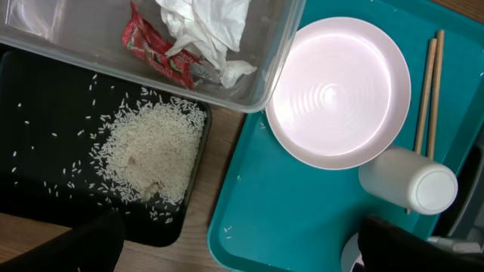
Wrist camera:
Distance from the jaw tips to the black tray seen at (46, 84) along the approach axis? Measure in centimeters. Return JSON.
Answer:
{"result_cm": 22}
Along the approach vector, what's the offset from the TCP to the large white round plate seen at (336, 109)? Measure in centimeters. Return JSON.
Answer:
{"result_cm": 23}
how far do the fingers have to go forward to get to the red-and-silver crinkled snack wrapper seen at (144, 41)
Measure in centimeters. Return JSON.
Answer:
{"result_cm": 19}
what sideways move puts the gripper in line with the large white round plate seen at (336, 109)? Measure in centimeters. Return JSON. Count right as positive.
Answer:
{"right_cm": 12}
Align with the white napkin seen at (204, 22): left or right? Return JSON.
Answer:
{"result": "left"}
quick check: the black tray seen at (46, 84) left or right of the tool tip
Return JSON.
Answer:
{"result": "left"}
